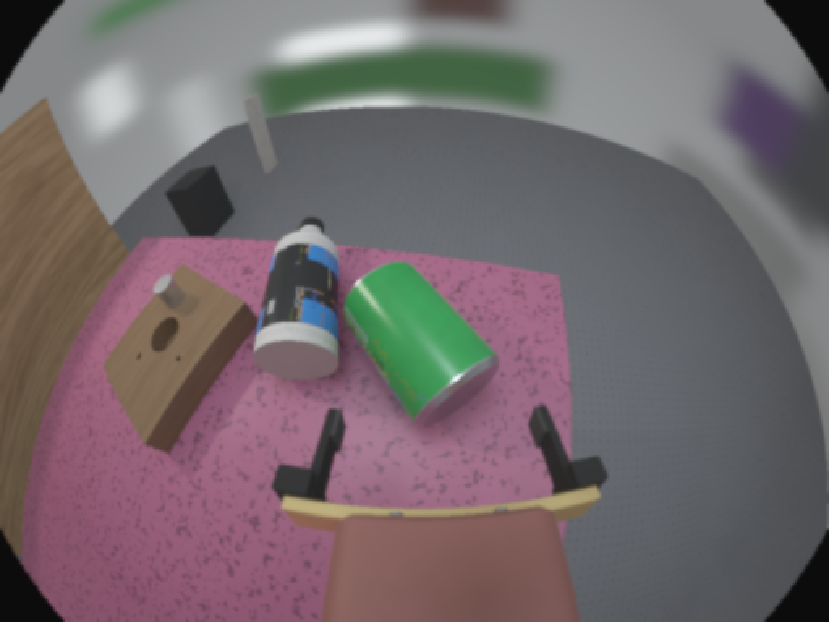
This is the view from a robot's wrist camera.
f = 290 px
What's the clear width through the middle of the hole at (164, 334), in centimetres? Approx. 4.4cm.
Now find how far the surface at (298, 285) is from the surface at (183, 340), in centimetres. Approx. 14.5cm.
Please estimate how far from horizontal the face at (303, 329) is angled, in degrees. Approx. 30 degrees.
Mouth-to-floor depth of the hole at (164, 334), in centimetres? Approx. 2.6cm.
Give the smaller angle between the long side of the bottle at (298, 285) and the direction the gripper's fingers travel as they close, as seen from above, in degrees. Approx. 81 degrees.
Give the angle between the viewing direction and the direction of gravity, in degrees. Approx. 36 degrees.
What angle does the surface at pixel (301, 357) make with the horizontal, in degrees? Approx. 90 degrees.
